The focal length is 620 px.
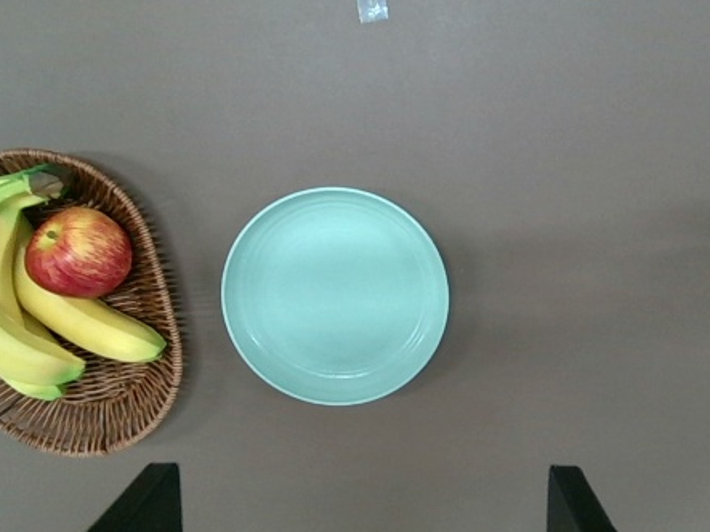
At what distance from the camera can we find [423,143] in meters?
0.529

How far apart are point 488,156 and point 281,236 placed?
0.193m

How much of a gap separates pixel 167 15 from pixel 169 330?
0.269 metres

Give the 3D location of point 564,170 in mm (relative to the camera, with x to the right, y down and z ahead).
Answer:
(182, -83, 522)

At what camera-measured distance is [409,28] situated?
50.7 centimetres

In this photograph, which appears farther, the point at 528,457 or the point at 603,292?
the point at 528,457

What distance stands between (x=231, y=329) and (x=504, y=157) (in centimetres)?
28.0

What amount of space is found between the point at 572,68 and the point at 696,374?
0.303 metres

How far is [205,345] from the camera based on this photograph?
0.592 m

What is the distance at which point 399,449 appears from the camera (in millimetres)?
599

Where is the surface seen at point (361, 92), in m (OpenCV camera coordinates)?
(0.006, -0.148, 0.524)

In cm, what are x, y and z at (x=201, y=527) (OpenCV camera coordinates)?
(-15.2, 26.1, 64.0)

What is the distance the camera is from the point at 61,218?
1.695 feet

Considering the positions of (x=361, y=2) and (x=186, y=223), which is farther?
(x=186, y=223)

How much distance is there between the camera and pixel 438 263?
20.83 inches

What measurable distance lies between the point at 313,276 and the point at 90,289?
18.1 centimetres

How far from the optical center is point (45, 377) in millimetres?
519

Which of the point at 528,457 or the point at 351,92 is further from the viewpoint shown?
the point at 528,457

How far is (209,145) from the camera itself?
1.793 ft

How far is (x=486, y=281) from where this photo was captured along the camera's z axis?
552 mm

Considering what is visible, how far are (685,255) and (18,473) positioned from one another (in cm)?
66.9
